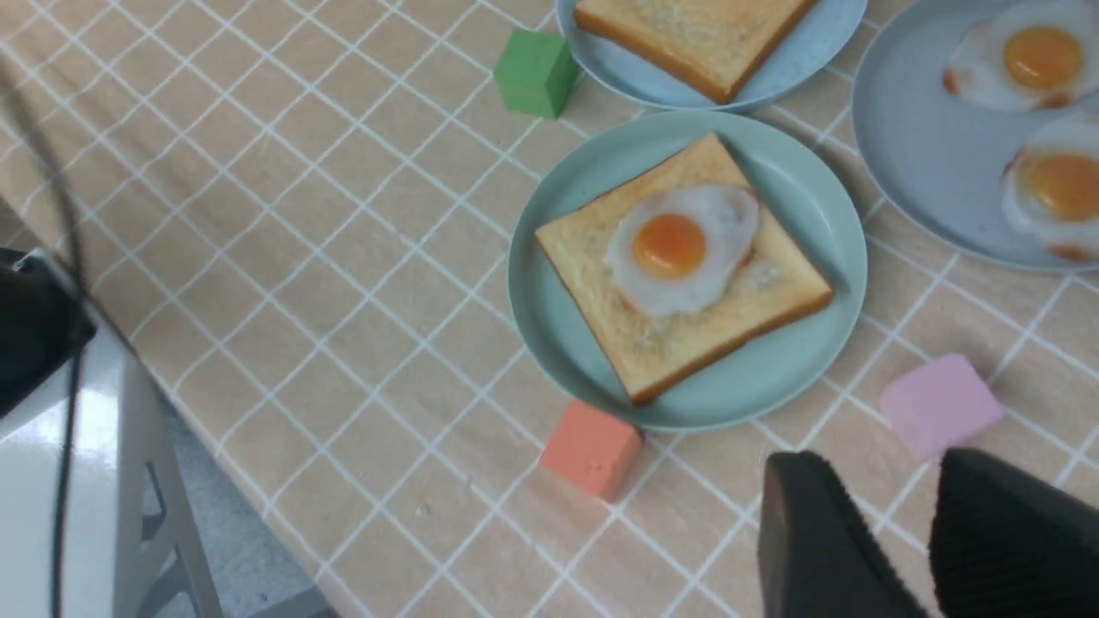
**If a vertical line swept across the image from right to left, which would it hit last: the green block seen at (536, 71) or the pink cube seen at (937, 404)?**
The green block

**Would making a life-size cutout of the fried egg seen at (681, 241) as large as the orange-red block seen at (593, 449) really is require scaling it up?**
No

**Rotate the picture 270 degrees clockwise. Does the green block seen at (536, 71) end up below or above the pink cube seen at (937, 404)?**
Below

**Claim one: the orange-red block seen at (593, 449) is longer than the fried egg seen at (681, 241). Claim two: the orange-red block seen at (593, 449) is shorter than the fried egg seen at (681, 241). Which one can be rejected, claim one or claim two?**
Claim one

